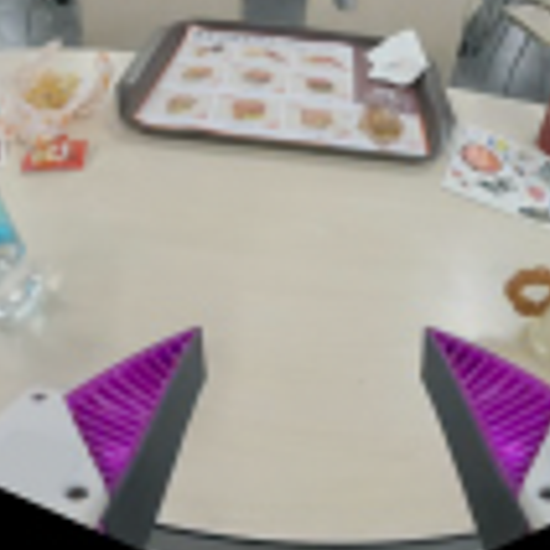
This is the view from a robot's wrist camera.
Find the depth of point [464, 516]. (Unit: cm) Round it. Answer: 29 cm
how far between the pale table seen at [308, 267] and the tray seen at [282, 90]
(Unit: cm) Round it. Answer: 27 cm
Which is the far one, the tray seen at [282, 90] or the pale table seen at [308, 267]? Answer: the tray
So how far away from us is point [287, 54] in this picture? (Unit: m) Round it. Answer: 0.62 m
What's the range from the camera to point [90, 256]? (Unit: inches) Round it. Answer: 16 in
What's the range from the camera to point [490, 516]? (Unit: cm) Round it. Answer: 8 cm
